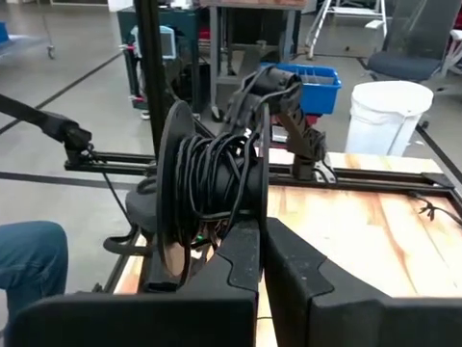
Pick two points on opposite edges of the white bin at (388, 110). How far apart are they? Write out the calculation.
Real size ≈ 39.2 cm
Opposite edges: (349, 113), (417, 121)
Size in the image = √((417 − 349)² + (121 − 113)²) = 68 px
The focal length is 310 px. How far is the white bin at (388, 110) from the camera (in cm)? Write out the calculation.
Depth = focal length × real size ÷ size in the image = 310 × 39.2 ÷ 68 = 178.7 cm
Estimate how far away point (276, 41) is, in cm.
329.8
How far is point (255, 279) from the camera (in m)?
0.064
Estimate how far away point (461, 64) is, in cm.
300.7
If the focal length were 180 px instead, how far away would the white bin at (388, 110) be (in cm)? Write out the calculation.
Depth = focal length × real size ÷ size in the image = 180 × 39.2 ÷ 68 = 103.8 cm
